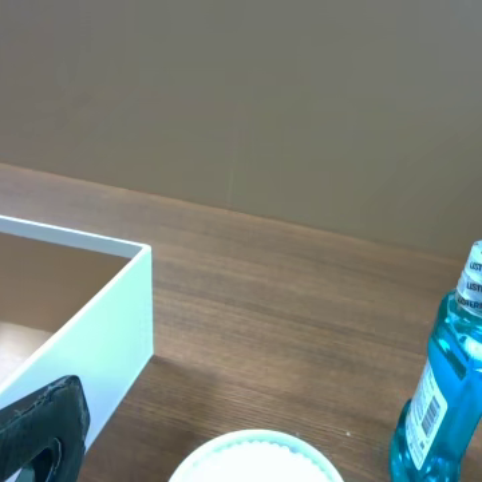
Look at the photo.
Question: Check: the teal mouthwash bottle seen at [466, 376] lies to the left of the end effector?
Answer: no

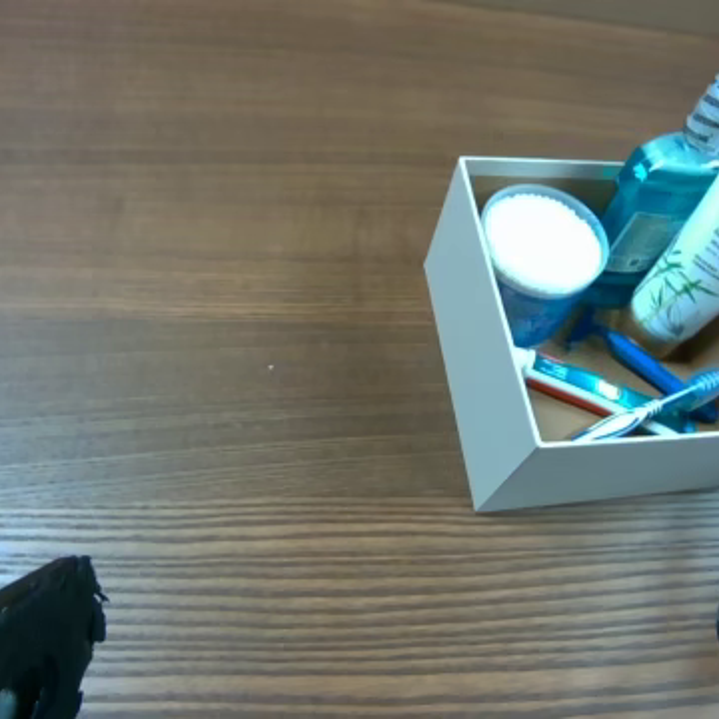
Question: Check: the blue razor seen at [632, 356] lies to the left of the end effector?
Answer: no

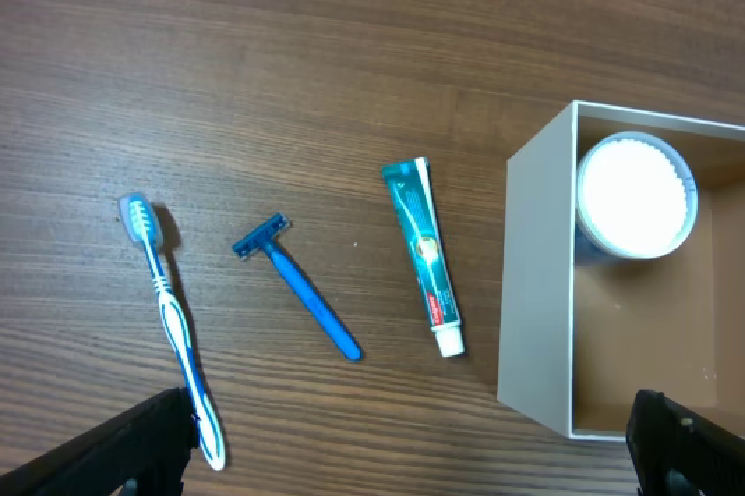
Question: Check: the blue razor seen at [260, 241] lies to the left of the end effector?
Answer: yes

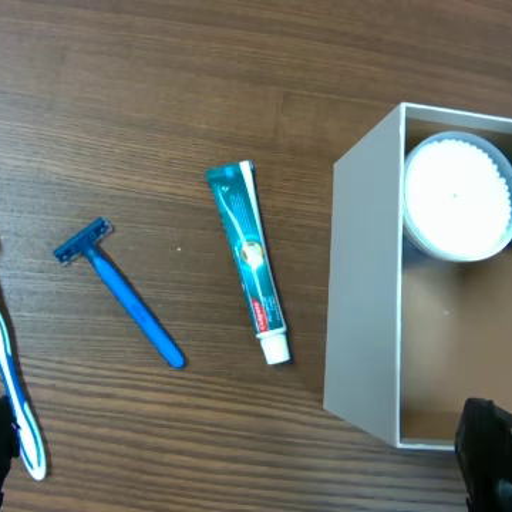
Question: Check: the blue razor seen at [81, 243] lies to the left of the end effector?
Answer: yes

